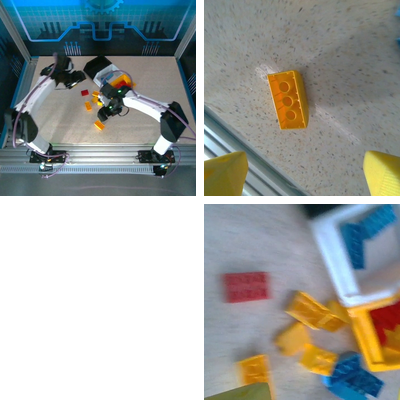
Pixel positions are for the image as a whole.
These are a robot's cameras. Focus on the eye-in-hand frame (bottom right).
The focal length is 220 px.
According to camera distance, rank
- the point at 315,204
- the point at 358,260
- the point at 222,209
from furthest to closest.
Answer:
the point at 358,260 → the point at 315,204 → the point at 222,209

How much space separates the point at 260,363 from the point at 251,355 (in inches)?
0.88

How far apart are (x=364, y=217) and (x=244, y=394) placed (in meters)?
0.310

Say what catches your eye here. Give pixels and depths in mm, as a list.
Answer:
- red brick [246, 287]: 252 mm
- yellow bin [358, 333]: 311 mm
- white bin [330, 260]: 281 mm

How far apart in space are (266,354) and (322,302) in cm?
10.5

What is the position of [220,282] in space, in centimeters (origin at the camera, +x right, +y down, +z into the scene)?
(-9.1, -2.1, 25.8)

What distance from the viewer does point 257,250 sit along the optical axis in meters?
0.274

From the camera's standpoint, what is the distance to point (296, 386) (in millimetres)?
309

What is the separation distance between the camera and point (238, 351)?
0.271 meters

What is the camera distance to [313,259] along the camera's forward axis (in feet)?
1.006

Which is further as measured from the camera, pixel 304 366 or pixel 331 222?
pixel 304 366

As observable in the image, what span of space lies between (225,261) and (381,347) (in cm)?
26.6

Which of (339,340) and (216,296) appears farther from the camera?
(339,340)

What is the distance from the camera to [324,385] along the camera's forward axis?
0.330 metres

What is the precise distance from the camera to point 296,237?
11.56 inches

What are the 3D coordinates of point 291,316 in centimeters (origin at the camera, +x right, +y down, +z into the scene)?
(-1.4, 2.0, 29.8)

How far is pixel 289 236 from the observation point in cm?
29.0

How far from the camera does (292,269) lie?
0.294 metres
